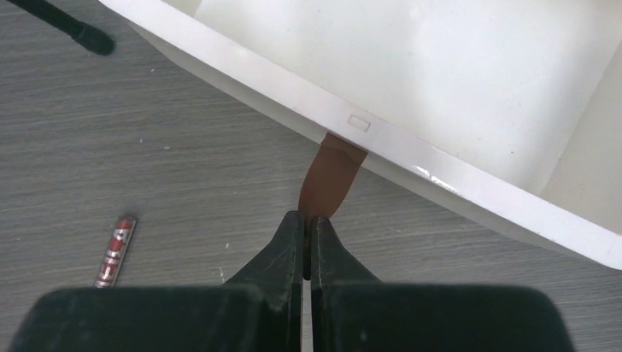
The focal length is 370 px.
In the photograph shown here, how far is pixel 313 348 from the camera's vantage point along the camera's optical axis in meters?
0.052

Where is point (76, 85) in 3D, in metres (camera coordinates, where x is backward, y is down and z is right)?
(-0.297, -0.072, -0.188)

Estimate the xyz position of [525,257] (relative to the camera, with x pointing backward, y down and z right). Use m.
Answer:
(-0.287, 0.065, 0.170)

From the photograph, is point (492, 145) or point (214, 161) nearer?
point (492, 145)

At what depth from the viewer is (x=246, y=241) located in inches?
11.37

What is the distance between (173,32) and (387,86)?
0.510 ft

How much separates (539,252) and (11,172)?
0.423m

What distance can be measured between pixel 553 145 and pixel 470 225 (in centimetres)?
8.2

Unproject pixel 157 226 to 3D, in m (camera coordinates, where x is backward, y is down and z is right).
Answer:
(-0.290, 0.040, -0.120)

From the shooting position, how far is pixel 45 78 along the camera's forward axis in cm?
29.8

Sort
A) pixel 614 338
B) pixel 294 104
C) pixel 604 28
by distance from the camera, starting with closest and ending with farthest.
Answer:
pixel 294 104 → pixel 604 28 → pixel 614 338

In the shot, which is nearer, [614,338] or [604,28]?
[604,28]

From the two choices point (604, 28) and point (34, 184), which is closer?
point (604, 28)

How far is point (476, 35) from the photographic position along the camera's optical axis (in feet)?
0.864

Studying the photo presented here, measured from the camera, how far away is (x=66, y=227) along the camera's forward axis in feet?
0.952

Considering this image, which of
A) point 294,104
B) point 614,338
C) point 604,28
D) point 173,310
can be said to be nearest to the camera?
point 173,310

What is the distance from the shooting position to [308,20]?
0.268 m

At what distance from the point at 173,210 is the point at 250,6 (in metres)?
0.165

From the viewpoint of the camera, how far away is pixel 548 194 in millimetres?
245

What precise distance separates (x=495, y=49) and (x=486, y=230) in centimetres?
13.7

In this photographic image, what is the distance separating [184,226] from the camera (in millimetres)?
290

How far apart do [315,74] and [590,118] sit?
188 millimetres

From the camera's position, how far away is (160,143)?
0.294 m
